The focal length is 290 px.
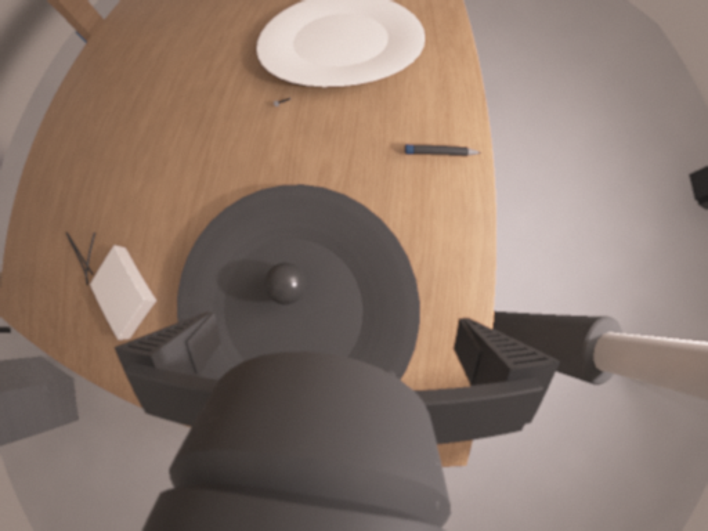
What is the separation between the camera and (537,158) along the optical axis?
1089 millimetres

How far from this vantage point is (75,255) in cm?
31.4

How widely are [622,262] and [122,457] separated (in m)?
2.92

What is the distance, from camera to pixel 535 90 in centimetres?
113.8

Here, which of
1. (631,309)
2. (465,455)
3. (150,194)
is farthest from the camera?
(631,309)

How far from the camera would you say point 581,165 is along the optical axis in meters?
1.08

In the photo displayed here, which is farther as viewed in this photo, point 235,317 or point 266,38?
point 266,38

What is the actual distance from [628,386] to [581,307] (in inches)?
25.44

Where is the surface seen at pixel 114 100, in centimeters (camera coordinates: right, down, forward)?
(-47.0, -32.4, 35.1)

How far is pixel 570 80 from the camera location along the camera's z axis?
1148 mm

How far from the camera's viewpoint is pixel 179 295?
278 mm

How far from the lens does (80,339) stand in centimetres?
29.7

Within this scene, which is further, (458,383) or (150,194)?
(150,194)

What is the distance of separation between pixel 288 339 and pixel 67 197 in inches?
20.24

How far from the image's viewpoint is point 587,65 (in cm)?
116.8

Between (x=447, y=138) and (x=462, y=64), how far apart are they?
5.89 inches

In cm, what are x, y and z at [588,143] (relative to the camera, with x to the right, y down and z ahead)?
(128.6, -67.1, 109.3)

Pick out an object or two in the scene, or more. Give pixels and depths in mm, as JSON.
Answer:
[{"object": "plate", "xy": [338, 267], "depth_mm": 292}, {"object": "box", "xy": [122, 292], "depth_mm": 278}, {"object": "marker", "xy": [439, 150], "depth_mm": 296}]
